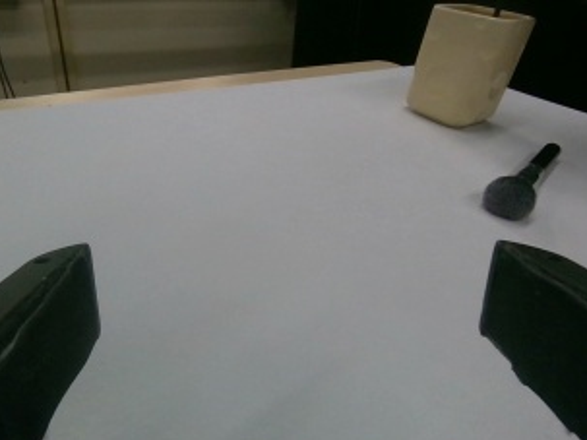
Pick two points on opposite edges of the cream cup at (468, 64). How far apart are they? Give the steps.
Actual span ≈ 9.7 cm
Edges: (419, 49), (509, 77)
Span in the image = √((509 - 419)² + (77 - 49)²) = 94 px
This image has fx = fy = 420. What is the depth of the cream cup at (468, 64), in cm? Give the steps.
Distance from the camera = focal length × actual span / span in the image = 420 × 9.7 / 94 = 43.3 cm
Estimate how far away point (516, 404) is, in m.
0.185
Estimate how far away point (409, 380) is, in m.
0.189
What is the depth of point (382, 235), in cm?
27.9
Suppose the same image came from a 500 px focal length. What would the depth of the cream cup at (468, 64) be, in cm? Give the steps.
Distance from the camera = focal length × actual span / span in the image = 500 × 9.7 / 94 = 51.6 cm
